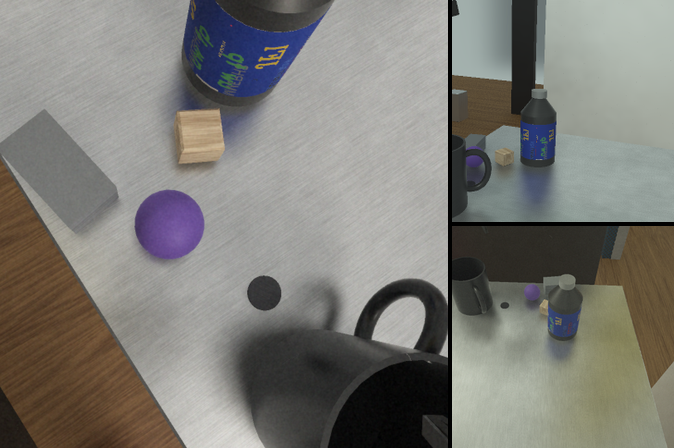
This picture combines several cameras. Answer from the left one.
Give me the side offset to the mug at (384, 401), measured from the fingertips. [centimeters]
Right: 11 cm.

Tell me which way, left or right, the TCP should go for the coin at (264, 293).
Right.

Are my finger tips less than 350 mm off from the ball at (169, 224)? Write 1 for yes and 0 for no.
1

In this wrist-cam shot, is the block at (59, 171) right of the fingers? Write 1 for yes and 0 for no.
0

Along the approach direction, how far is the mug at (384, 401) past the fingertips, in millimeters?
Approx. 164 mm.

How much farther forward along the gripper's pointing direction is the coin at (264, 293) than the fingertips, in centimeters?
Approx. 17 cm.

